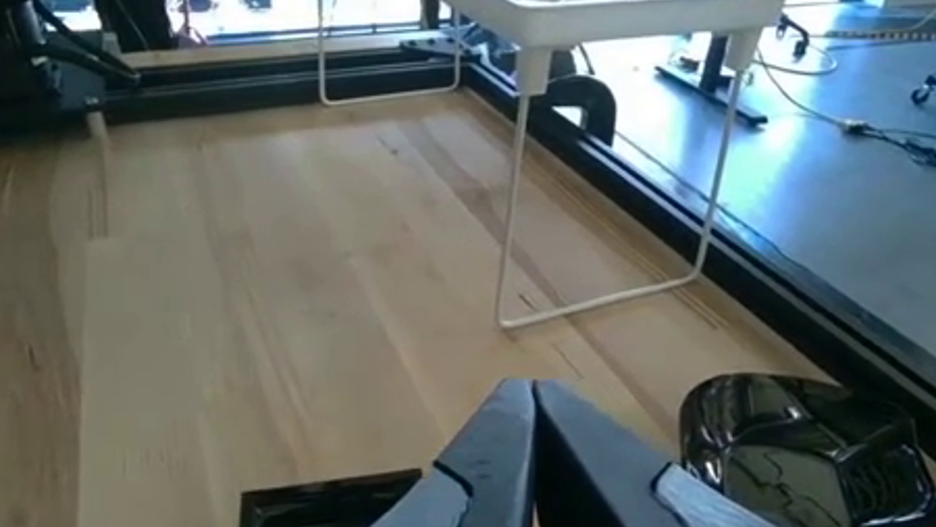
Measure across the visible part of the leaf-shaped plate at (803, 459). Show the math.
Actual span ≈ 9.3 cm
Edge pixels: (681, 457), (924, 457)
Apparent span = 924 − 681 = 243 px
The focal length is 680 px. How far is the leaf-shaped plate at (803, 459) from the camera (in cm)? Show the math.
Distance = focal length × actual span / apparent span = 680 × 9.3 / 243 = 26.0 cm
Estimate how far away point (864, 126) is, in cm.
301.9
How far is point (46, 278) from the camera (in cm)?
35.2
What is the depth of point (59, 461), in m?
0.257
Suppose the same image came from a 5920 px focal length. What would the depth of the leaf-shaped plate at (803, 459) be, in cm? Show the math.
Distance = focal length × actual span / apparent span = 5920 × 9.3 / 243 = 226.6 cm
